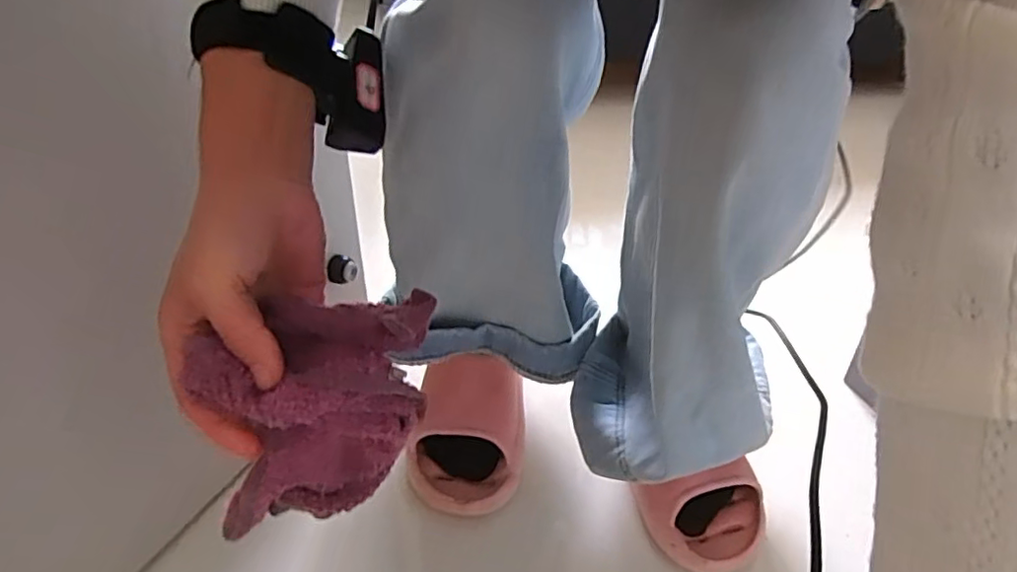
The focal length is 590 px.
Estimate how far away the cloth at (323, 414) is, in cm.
31.0
